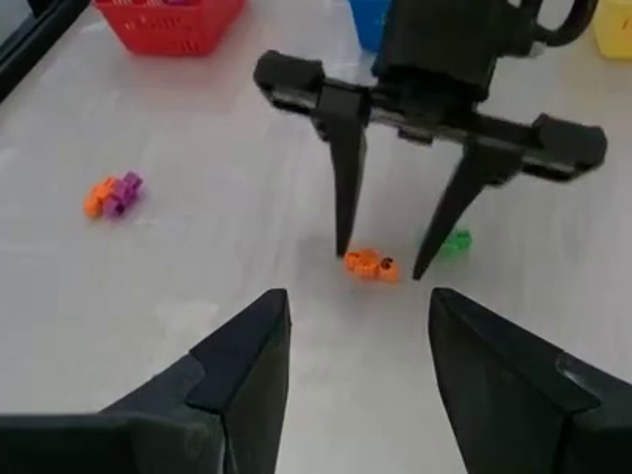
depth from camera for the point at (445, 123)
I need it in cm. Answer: 27 cm
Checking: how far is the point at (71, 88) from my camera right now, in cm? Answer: 49 cm
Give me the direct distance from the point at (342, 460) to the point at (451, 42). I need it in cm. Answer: 21 cm
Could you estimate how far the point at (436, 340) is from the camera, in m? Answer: 0.10 m
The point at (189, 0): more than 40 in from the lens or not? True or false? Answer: False
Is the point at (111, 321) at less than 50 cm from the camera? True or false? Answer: True
